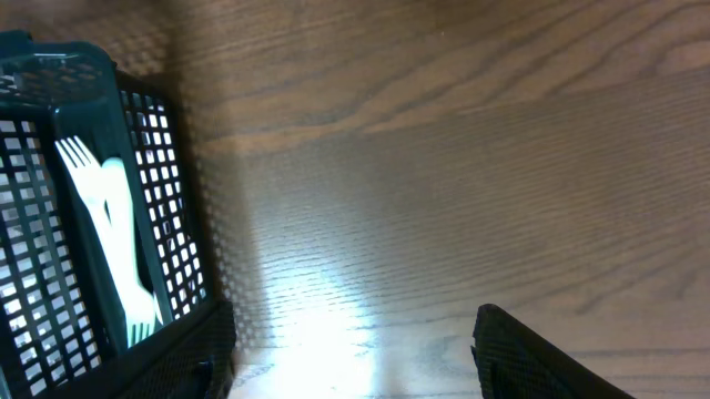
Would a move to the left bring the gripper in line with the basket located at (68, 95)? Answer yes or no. Yes
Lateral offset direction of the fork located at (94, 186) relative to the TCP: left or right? left
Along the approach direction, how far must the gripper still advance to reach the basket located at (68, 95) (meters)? 0.198
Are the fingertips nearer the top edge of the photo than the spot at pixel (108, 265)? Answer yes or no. No
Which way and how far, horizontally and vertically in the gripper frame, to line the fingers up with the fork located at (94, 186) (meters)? 0.209 left / 0.040 down
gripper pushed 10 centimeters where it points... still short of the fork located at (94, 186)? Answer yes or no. Yes
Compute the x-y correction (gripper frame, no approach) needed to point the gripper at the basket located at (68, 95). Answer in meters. 0.211 left / 0.031 up
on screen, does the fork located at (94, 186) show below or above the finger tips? Above
